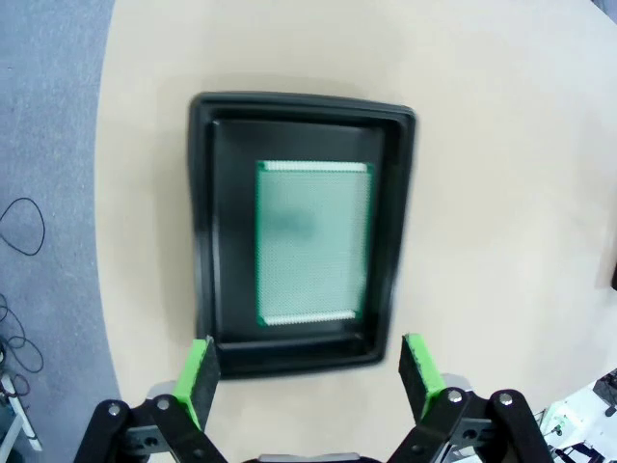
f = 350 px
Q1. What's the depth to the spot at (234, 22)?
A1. That's 19.2 centimetres.

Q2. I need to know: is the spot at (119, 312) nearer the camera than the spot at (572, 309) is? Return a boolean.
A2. True

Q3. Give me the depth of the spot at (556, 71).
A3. The depth is 26.0 centimetres.

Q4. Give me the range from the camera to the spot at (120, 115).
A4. About 19.4 centimetres from the camera.

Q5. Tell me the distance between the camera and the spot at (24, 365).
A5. Looks like 100.9 centimetres.

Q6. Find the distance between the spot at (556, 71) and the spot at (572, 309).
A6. Approximately 29.5 centimetres.

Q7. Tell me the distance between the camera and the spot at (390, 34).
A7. Looks like 21.7 centimetres.

